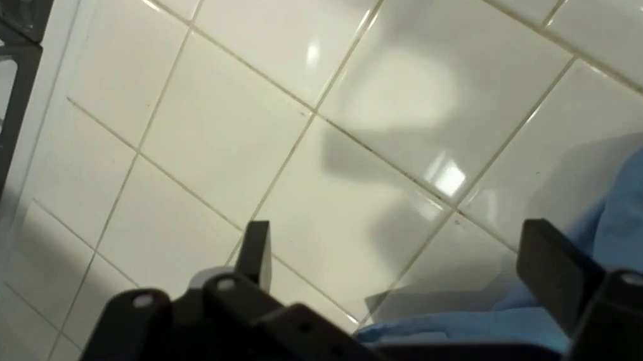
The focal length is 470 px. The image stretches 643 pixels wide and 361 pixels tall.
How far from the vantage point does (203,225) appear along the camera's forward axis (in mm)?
367

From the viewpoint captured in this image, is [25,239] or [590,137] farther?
[25,239]

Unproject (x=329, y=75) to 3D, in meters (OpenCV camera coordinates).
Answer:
(0.005, -0.069, 0.305)

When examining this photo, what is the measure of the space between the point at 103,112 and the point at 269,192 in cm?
15.7

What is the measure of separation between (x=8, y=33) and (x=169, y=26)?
0.560 ft

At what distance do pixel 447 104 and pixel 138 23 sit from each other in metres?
0.233

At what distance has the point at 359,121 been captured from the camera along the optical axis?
1.003 ft

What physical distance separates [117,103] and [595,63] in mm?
331

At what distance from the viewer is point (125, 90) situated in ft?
1.189

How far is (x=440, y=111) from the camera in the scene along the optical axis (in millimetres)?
288

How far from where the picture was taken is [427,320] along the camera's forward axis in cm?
26.5

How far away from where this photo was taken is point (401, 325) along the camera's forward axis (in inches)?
10.60

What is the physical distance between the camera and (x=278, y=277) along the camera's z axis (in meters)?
0.354

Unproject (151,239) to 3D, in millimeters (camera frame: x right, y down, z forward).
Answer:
(-143, 50, 389)

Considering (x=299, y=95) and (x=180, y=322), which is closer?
(x=180, y=322)

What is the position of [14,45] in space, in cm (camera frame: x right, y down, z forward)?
(-26.7, -11.7, 39.7)

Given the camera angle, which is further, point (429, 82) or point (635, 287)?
point (429, 82)

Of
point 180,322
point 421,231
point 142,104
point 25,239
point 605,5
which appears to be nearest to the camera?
point 180,322

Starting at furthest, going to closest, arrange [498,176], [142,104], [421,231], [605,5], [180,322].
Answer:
1. [142,104]
2. [421,231]
3. [498,176]
4. [605,5]
5. [180,322]

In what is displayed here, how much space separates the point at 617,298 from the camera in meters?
0.106

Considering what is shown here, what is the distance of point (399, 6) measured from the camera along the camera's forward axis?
28.1 centimetres

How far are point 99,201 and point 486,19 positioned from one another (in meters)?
0.335

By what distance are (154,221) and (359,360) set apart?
0.334 meters
